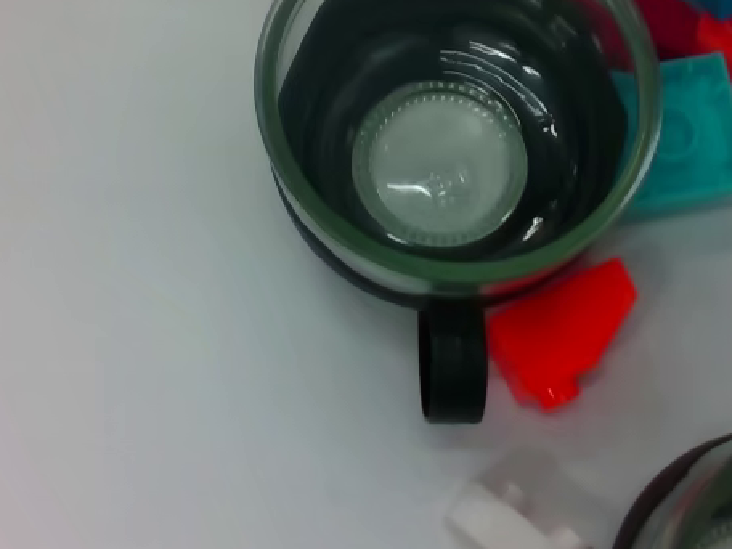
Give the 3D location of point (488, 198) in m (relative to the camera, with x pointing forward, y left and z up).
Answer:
(0.212, -0.027, 0.017)

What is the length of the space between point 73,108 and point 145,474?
0.09 m

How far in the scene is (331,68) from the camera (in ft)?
0.67

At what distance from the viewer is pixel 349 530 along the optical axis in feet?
0.68

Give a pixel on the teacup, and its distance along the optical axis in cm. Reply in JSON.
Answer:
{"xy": [456, 129], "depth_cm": 21.6}

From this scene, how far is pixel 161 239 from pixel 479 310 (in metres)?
0.07

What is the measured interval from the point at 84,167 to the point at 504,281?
0.10 meters

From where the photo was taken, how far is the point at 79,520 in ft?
0.68

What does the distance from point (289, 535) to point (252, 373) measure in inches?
1.38

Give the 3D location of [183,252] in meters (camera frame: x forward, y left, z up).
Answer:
(0.221, 0.041, 0.005)

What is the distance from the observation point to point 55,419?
8.36 inches

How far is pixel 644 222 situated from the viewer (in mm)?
224

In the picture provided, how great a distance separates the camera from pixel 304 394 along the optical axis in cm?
21.4

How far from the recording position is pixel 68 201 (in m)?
0.22

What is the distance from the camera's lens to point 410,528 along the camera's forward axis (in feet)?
0.68
